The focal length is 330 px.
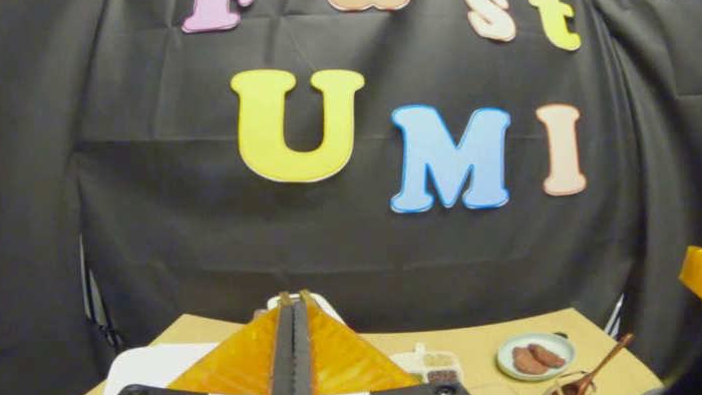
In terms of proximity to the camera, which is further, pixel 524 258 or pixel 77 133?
pixel 524 258

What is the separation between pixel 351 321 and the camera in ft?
3.002

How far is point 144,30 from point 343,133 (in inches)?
29.64

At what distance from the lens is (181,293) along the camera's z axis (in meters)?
0.842

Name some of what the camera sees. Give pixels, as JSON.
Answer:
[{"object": "white rice cooker", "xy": [148, 375]}]

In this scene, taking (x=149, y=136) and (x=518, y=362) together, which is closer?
(x=518, y=362)

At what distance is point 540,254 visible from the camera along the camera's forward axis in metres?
0.932

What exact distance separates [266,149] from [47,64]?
73.7cm

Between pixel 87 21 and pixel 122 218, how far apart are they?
77.1cm

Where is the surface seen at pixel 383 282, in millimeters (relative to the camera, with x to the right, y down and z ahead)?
(101, 281, 906)

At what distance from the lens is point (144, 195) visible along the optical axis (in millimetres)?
791

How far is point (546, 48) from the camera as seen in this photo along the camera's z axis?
861mm

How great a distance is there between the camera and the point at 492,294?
939 mm

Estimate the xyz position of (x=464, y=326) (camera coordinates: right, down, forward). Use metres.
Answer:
(0.395, 0.491, 0.949)

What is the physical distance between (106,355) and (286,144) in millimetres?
1108

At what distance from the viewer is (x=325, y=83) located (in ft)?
2.675

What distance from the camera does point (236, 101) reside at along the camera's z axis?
799 mm

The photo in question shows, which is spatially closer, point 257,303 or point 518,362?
point 518,362
